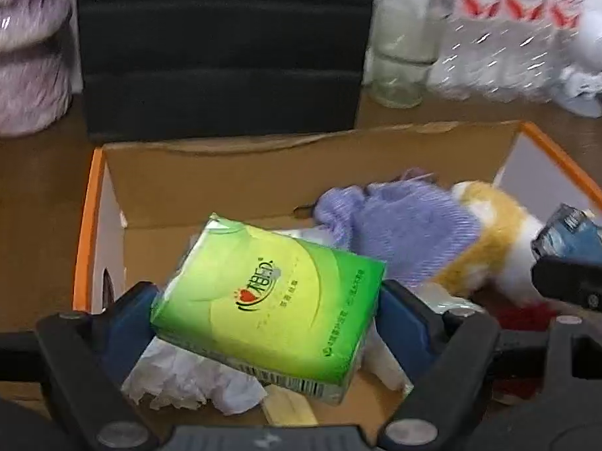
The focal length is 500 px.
1. Grasp planning: width of the green tissue pack? Round it.
~2 inches.
2. What depth does the camera see the green tissue pack at? Round it.
~5 inches.
